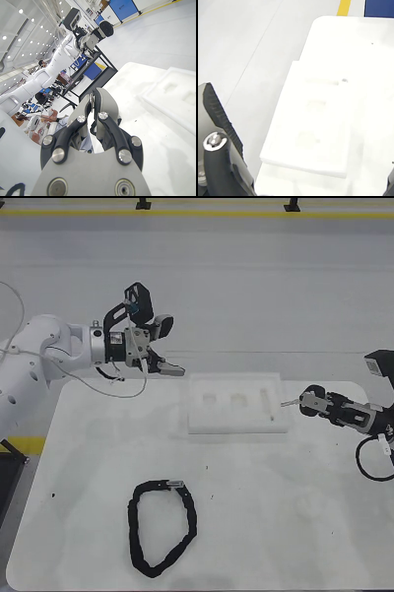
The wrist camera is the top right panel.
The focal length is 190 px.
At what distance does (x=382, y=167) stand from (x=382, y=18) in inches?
21.38

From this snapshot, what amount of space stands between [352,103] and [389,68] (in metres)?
0.19

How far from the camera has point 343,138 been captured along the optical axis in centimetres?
42.7

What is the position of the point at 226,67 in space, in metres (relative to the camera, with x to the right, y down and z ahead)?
(-0.564, -0.247, 1.591)

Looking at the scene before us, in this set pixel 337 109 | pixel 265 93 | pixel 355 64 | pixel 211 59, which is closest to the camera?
pixel 337 109

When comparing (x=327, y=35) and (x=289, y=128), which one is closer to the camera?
(x=289, y=128)

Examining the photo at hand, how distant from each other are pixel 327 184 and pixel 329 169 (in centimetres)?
4.7

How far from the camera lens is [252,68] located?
153.2cm

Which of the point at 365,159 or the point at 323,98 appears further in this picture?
the point at 323,98

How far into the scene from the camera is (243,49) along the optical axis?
166.1 cm

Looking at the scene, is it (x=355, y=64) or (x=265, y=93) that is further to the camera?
(x=265, y=93)

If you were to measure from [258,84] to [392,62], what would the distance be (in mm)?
1064

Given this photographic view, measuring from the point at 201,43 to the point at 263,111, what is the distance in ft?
3.39

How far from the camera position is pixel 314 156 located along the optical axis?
16.66 inches

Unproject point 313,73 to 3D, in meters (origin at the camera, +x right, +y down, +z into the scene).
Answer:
(0.054, -0.073, 0.555)

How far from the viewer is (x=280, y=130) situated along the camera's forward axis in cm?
47.2

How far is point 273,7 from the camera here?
1909mm

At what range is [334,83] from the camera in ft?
1.73

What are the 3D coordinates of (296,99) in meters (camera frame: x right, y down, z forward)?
(0.002, 0.005, 0.516)

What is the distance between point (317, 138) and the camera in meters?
0.45

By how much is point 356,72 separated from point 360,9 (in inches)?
53.93

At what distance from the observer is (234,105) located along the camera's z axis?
54.52 inches

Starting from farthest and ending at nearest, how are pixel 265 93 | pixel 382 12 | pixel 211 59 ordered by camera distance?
pixel 211 59 → pixel 265 93 → pixel 382 12
